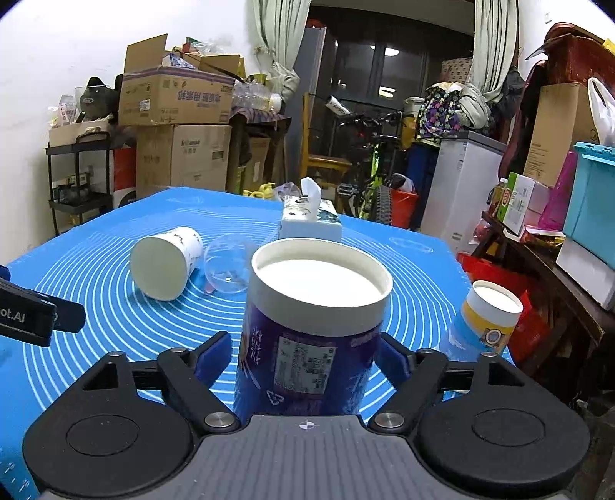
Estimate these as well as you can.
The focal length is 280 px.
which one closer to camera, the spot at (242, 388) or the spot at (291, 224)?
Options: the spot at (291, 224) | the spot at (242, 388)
the spot at (242, 388)

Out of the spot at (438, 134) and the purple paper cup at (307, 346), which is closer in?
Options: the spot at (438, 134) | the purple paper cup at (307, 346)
the purple paper cup at (307, 346)

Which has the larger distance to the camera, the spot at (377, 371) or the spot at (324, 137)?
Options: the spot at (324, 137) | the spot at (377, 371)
the spot at (324, 137)

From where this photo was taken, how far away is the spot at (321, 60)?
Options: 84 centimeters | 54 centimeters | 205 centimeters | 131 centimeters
205 centimeters

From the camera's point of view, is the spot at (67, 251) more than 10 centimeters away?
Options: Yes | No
Yes

